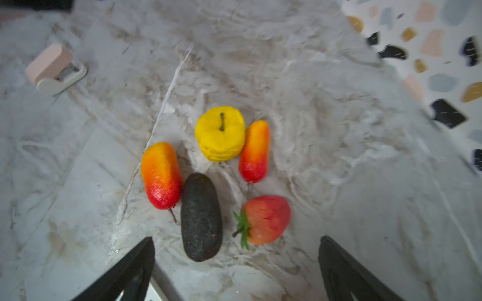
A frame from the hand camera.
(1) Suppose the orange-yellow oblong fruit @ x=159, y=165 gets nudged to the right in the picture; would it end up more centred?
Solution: yes
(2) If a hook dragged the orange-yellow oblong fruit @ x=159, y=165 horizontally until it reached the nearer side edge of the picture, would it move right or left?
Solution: left
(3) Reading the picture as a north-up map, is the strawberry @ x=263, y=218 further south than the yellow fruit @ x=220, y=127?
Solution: yes
